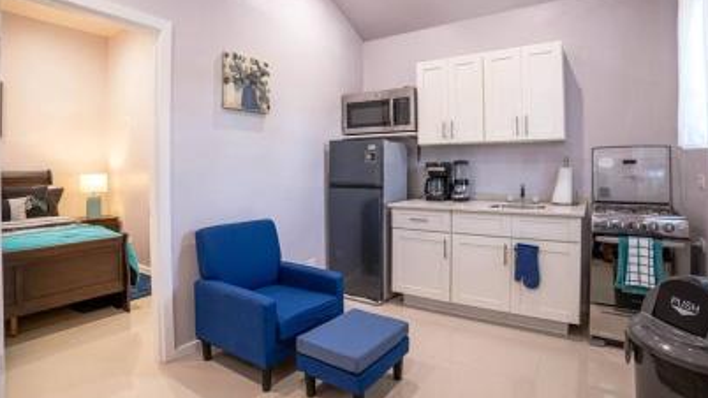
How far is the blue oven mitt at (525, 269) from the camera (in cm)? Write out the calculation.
Opposite edges: (527, 243), (527, 288)
True size ≈ 34.5 cm
Size in pixels = 288 − 243 = 45 px
Focal length ≈ 390 px
Depth = focal length × true size / size in pixels = 390 × 34.5 / 45 = 299.0 cm
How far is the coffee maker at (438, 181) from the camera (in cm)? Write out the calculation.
Opposite edges: (438, 162), (438, 200)
True size ≈ 37.8 cm
Size in pixels = 200 − 162 = 38 px
Depth = focal length × true size / size in pixels = 390 × 37.8 / 38 = 387.9 cm
